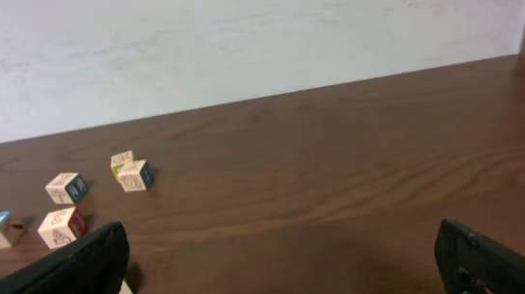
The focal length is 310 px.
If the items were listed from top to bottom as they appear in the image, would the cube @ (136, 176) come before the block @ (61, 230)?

Yes.

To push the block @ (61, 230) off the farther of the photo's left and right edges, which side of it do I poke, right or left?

Left.

